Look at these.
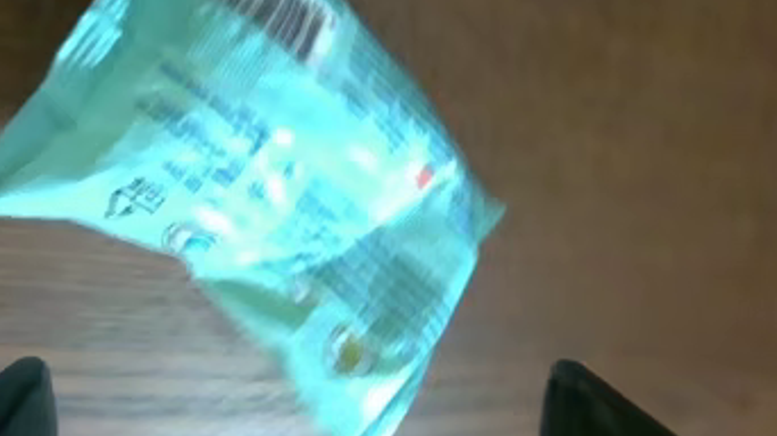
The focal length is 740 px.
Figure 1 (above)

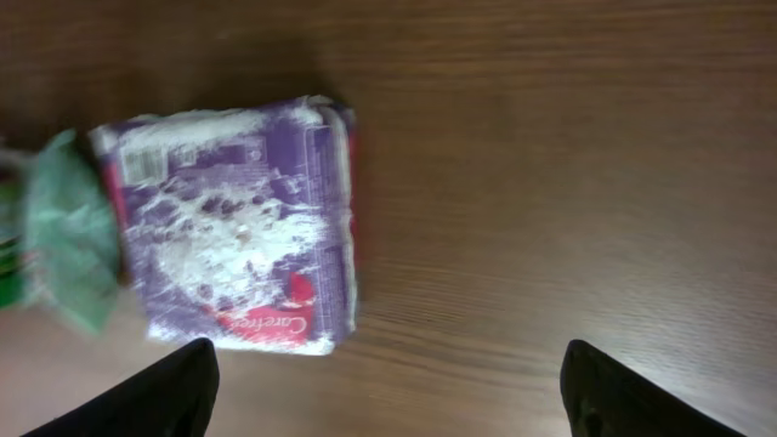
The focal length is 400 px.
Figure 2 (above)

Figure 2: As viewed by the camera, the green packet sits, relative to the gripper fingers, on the left.
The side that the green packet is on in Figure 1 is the left.
